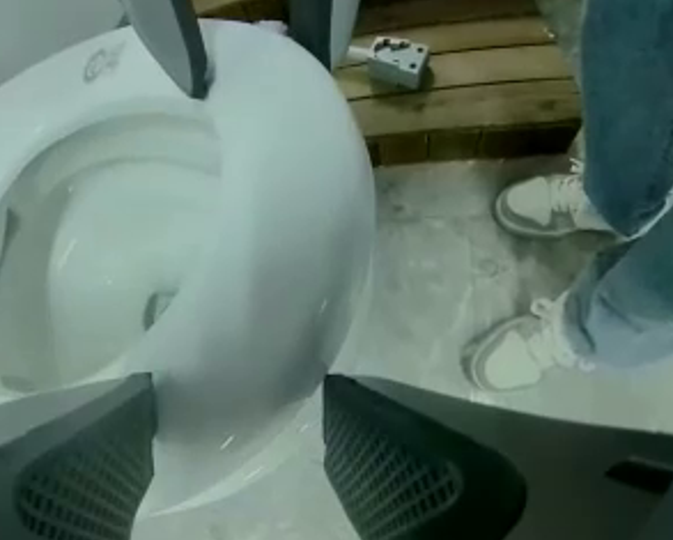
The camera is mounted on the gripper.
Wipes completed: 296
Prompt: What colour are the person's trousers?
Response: Blue

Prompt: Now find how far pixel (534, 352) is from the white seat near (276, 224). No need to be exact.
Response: 20in

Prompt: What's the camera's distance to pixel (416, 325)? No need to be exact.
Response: 23in

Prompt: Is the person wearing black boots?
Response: No, light-coloured lace-up shoes

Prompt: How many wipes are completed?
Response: 296 wipes

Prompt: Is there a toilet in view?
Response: Yes, there is a white toilet in view.

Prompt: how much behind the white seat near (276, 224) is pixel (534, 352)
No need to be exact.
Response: 15in

